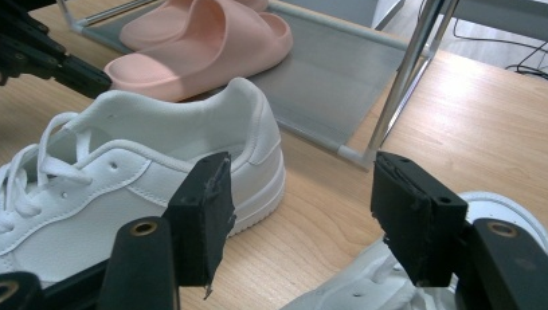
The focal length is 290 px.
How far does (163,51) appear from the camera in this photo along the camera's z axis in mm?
361

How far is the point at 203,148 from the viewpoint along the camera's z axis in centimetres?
25.5

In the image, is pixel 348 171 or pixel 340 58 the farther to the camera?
pixel 340 58

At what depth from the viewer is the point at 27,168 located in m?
0.175

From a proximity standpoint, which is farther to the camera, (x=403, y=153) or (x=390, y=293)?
(x=403, y=153)

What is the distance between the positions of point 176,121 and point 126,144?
0.218ft

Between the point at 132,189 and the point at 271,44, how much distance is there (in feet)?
0.909

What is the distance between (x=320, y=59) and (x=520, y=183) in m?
0.271

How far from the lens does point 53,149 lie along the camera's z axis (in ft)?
0.572

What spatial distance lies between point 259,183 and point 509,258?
0.527 ft

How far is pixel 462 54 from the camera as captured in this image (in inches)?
68.62

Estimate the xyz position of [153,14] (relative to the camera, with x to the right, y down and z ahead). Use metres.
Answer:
(-0.172, -0.202, 0.419)

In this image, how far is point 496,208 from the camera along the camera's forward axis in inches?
7.49

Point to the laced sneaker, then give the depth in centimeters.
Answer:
(128,177), 15.7 centimeters

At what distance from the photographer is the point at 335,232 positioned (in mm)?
238

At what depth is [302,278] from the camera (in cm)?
21.3

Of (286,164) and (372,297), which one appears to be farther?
(286,164)

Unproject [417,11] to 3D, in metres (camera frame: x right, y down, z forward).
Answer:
(1.044, -1.050, 2.110)
